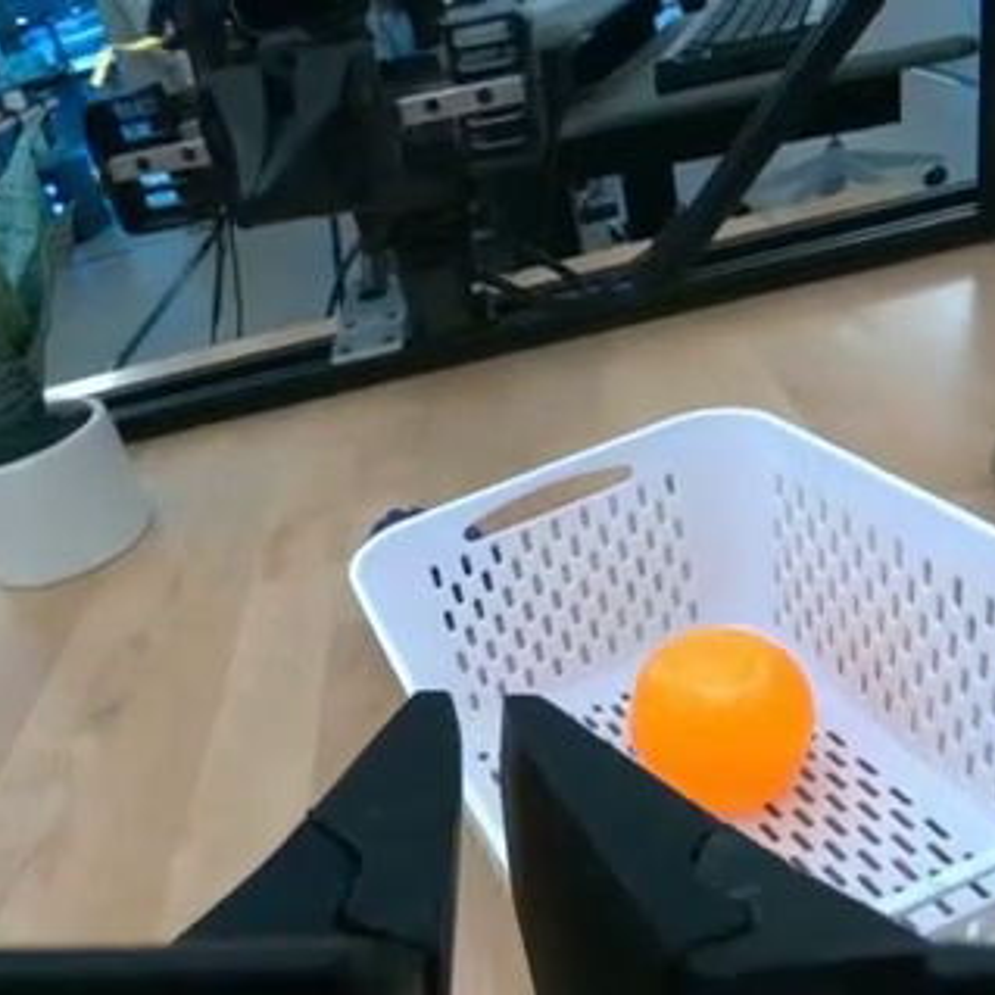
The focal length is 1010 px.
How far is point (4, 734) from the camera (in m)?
0.444
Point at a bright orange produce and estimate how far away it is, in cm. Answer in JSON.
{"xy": [722, 706], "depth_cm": 28.3}
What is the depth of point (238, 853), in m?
0.347
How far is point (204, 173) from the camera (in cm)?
41.2
